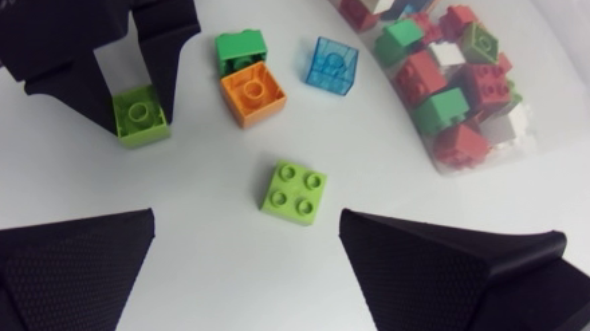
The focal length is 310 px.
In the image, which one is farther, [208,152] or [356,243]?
[208,152]

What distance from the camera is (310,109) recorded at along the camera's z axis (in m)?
0.216

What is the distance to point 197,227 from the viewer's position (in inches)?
7.12

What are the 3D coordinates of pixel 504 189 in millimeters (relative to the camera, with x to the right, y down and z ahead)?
(197, 27, 236)

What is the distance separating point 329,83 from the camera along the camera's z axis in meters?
0.208

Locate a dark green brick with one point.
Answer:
(242, 50)

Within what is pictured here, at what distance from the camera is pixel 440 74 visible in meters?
0.178

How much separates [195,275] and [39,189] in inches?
5.11

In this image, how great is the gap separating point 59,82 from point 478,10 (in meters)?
0.216

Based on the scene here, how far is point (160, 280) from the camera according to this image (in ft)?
0.549

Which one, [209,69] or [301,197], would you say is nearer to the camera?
[301,197]

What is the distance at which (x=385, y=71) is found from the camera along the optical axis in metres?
0.233

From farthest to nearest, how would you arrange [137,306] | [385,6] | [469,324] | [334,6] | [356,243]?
[334,6] > [385,6] > [137,306] > [356,243] > [469,324]

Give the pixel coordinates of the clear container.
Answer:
[566, 34]

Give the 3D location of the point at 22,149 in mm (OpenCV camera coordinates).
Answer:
(-206, -7, 164)

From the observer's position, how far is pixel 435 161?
22.0cm

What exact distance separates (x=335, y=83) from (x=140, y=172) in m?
0.145

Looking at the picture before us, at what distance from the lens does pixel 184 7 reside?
12.0cm

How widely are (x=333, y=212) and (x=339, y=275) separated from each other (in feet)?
0.139
